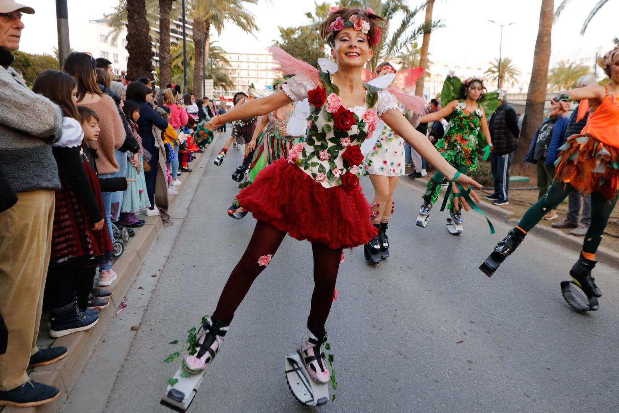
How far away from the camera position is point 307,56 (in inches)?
1425

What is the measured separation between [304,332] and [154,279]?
1862mm

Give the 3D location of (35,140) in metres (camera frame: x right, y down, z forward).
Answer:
(-1.35, -0.33, 2.43)

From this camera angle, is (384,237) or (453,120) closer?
(384,237)

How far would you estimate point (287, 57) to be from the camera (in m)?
2.94

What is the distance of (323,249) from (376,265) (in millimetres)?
2758

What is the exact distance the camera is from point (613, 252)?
5.51m

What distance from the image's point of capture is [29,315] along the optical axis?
8.12ft

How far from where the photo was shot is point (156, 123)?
20.7 feet

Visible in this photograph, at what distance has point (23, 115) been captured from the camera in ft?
7.47

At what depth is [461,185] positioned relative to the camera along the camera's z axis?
2.47 metres

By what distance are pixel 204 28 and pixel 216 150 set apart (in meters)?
14.0

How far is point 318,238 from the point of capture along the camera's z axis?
2512mm

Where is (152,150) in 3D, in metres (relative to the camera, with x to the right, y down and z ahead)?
(-2.16, -0.78, 6.72)

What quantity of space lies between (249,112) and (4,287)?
146 centimetres

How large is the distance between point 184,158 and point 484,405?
10116 mm

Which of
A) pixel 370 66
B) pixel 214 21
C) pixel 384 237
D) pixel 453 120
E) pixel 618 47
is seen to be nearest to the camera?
pixel 618 47

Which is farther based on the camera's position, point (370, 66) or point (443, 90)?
point (370, 66)

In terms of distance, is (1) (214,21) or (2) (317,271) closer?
(2) (317,271)

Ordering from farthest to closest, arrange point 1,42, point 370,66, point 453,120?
point 370,66, point 453,120, point 1,42

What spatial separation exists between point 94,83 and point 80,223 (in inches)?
66.2

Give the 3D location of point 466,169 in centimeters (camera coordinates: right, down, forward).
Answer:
(218, -52, 665)

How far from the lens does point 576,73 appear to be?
177ft
